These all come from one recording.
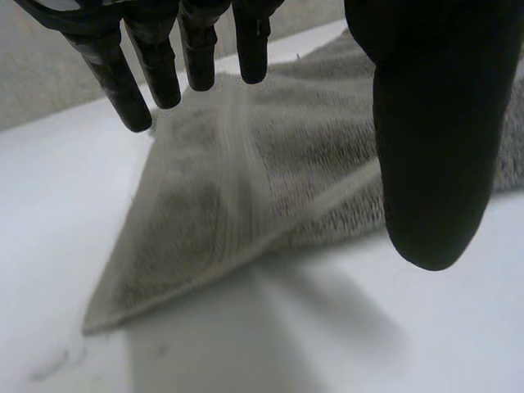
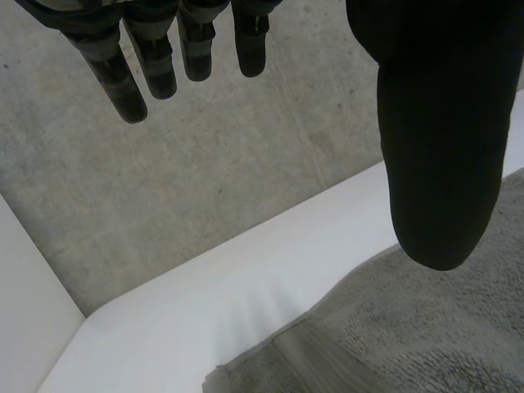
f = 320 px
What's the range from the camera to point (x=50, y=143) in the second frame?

Approx. 0.596m

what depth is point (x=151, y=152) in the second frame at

Approx. 0.630m

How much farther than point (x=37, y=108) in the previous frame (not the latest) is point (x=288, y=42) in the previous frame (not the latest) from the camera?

Approx. 0.100m

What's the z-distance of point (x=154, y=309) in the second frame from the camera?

Approx. 0.523m

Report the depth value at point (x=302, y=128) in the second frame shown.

Approx. 0.679m

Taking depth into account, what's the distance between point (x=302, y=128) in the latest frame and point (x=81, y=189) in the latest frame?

Approx. 0.457m

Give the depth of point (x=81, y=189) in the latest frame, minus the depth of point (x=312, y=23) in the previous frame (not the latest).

-0.105m

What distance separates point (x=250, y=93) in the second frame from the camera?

Approx. 0.647m

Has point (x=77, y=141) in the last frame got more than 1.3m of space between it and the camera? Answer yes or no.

No

